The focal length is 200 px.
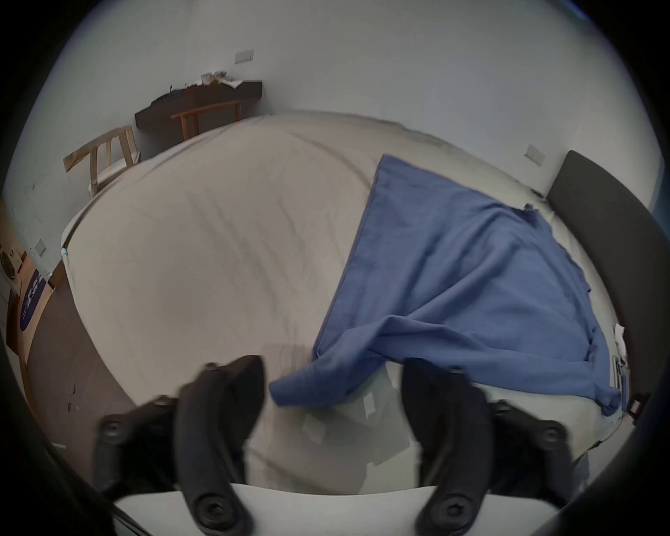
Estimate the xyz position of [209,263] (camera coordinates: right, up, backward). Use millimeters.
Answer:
(-120, 5, -165)

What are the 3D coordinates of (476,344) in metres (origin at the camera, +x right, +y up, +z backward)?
(0.119, -0.064, -0.133)

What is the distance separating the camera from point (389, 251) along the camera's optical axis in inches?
7.92

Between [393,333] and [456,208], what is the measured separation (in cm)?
27.2

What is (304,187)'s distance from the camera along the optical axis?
27.5 cm

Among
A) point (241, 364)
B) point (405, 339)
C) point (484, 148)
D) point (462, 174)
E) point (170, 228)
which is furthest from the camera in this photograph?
point (484, 148)

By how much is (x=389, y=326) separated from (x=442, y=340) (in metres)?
0.049

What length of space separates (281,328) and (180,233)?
0.576 ft

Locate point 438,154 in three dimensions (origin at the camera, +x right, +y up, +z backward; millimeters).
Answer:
(398, 442, -621)

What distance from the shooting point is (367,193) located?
0.935 feet

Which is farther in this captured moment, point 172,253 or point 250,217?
point 250,217

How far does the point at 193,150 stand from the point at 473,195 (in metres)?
0.722

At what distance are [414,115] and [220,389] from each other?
1.442 m

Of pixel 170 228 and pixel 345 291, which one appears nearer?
pixel 345 291

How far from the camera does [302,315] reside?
14.6 centimetres

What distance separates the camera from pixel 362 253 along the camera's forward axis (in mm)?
197

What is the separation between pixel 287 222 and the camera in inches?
8.53

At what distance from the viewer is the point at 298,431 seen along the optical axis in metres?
0.094

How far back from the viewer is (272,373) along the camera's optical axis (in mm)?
116

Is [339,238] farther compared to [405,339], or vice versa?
[339,238]

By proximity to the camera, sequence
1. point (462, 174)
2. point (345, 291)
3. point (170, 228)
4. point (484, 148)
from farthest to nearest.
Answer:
1. point (484, 148)
2. point (462, 174)
3. point (170, 228)
4. point (345, 291)

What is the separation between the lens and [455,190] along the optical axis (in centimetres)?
35.4

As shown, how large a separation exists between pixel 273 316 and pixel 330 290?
0.051 metres
